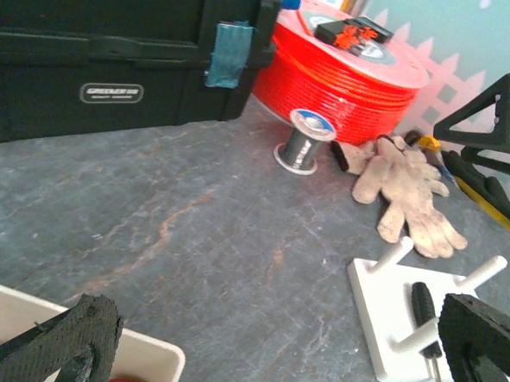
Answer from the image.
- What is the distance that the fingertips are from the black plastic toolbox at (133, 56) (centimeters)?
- 32.1 centimeters.
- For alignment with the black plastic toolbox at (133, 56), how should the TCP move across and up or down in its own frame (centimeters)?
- Left 14.6 centimeters, up 6.7 centimeters.
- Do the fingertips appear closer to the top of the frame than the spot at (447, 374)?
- Yes.
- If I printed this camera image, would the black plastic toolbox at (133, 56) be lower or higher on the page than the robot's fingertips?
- Higher.
